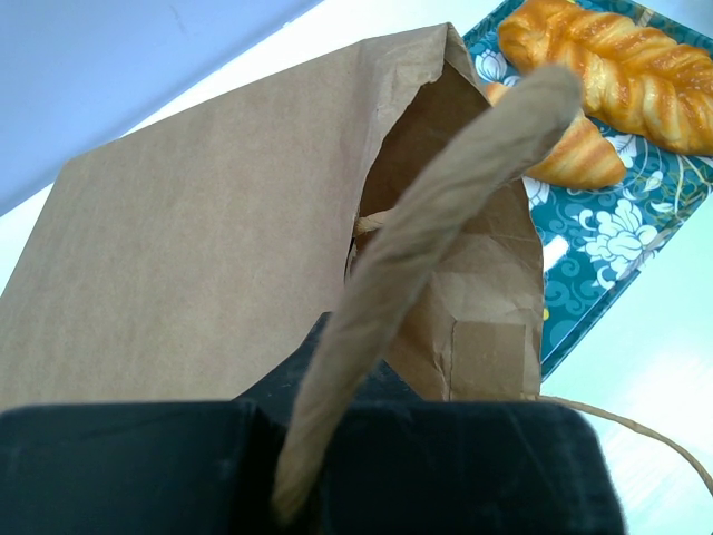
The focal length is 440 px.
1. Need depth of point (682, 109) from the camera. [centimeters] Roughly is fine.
About 35cm.
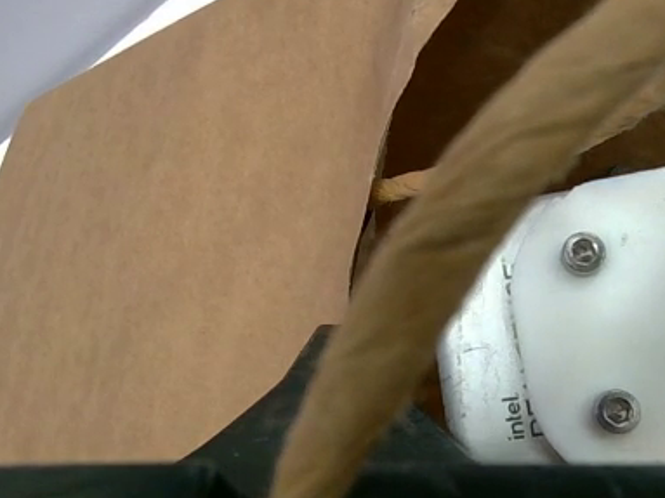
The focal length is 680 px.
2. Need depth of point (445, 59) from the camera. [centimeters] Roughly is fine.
About 19cm.
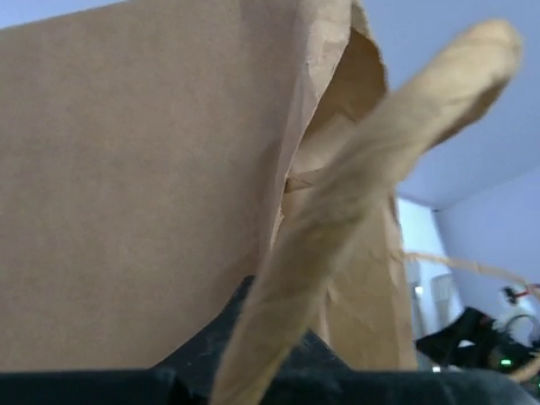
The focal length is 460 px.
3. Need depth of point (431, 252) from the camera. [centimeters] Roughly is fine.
About 94cm.
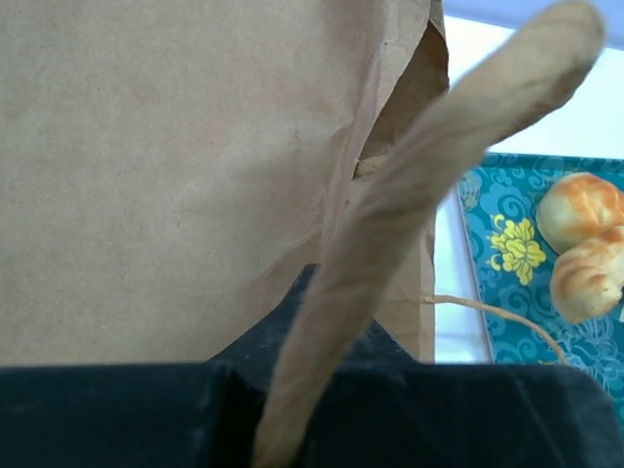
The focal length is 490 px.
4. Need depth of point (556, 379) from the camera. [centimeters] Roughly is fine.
About 3cm.
